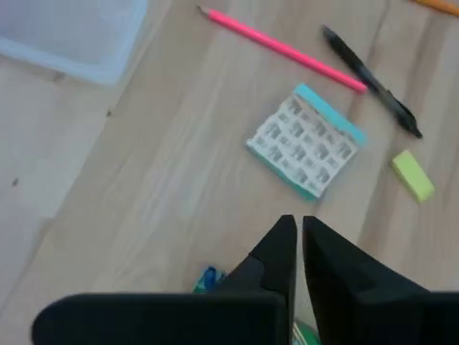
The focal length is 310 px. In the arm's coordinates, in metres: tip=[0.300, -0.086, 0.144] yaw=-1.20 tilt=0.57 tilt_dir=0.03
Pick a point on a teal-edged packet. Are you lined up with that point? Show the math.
Teal-edged packet: at (306, 140)
Spot straight below the gripper: (246, 233)
Error right in the image ≈ 0.047 m
Error up in the image ≈ 0.077 m
Image right, in the arm's axes = (cos(yaw), sin(yaw)) = (cos(-1.20), sin(-1.20)) = (0.362, -0.932)
Image up, in the arm's axes = (-sin(yaw), cos(yaw)) = (0.932, 0.362)
Move = error right × image right + error up × image up = 0.047 × (0.362, -0.932) + 0.077 × (0.932, 0.362) = (0.089, -0.016) m
Target = tip + move = (0.300, -0.086) + (0.089, -0.016) = (0.389, -0.102) m
Length of the move = √(0.089² + (-0.016)²) = 0.090 m
Lined up (within 0.02 m)? 0.090 ≥ 0.02, so no
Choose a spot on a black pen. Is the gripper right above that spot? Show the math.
Black pen: at (405, 117)
Spot straight below the gripper: (246, 233)
Error right in the image ≈ 0.145 m
Error up in the image ≈ 0.107 m
Image right, in the arm's axes = (cos(yaw), sin(yaw)) = (cos(-1.20), sin(-1.20)) = (0.362, -0.932)
Image up, in the arm's axes = (-sin(yaw), cos(yaw)) = (0.932, 0.362)
Move = error right × image right + error up × image up = 0.145 × (0.362, -0.932) + 0.107 × (0.932, 0.362) = (0.152, -0.096) m
Target = tip + move = (0.300, -0.086) + (0.152, -0.096) = (0.452, -0.182) m
Length of the move = √(0.152² + (-0.096)²) = 0.180 m
Lined up (within 0.02 m)? 0.180 ≥ 0.02, so no
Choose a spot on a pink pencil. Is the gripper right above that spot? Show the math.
Pink pencil: at (218, 17)
Spot straight below the gripper: (246, 233)
Error right in the image ≈ -0.028 m
Error up in the image ≈ 0.189 m
Image right, in the arm's axes = (cos(yaw), sin(yaw)) = (cos(-1.20), sin(-1.20)) = (0.362, -0.932)
Image up, in the arm's axes = (-sin(yaw), cos(yaw)) = (0.932, 0.362)
Move = error right × image right + error up × image up = -0.028 × (0.362, -0.932) + 0.189 × (0.932, 0.362) = (0.166, 0.095) m
Target = tip + move = (0.300, -0.086) + (0.166, 0.095) = (0.466, 0.009) m
Length of the move = √(0.166² + 0.095²) = 0.191 m
Lined up (within 0.02 m)? 0.191 ≥ 0.02, so no
